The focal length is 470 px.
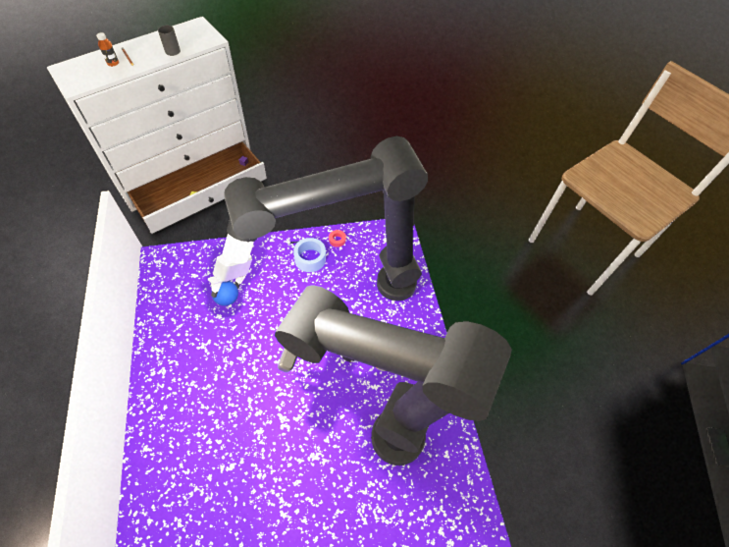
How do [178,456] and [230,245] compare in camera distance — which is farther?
[178,456]

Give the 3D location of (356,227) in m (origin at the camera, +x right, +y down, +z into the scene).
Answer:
(-0.028, -0.159, 1.614)

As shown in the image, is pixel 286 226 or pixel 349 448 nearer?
pixel 349 448

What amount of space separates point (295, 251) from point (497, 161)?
1.680m

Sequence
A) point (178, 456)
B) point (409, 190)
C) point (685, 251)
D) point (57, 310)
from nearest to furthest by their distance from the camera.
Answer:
point (409, 190)
point (178, 456)
point (57, 310)
point (685, 251)

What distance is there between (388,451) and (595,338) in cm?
137.4

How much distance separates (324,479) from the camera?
1177 millimetres

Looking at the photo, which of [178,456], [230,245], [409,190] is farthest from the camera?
[178,456]

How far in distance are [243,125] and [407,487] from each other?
6.483ft

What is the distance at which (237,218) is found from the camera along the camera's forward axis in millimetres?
1019

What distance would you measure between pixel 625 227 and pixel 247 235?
1.561 m

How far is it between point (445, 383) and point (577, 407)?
1.529 m

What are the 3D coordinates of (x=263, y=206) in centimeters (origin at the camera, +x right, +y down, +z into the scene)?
(-22.4, -14.8, 103.7)

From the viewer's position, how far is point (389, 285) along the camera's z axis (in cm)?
145.2

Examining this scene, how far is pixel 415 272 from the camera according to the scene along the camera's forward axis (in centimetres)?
136.2

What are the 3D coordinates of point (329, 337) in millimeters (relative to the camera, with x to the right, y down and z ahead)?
(-66, 118, 867)

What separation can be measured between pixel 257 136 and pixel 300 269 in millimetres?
1523

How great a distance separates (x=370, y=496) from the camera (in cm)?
116.1

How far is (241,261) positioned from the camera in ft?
3.695

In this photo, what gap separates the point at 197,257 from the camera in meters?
1.516

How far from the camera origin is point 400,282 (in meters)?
1.380

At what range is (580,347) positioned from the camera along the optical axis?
210.5 centimetres
